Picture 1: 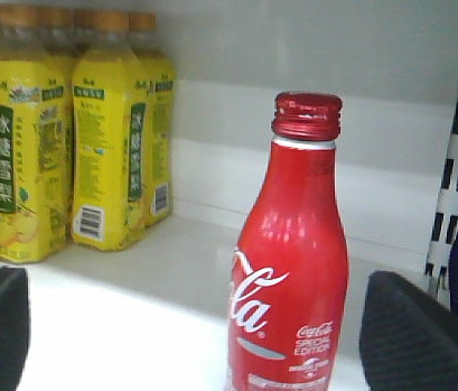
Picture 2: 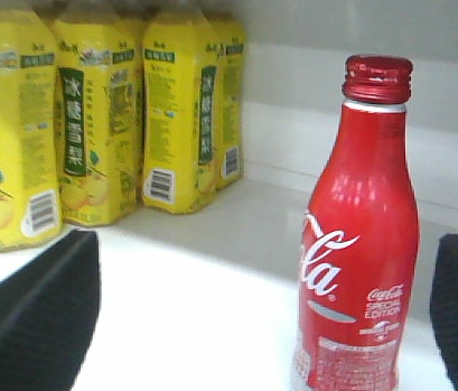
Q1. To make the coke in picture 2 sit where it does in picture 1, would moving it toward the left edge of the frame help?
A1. yes

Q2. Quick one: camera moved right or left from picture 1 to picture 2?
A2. left

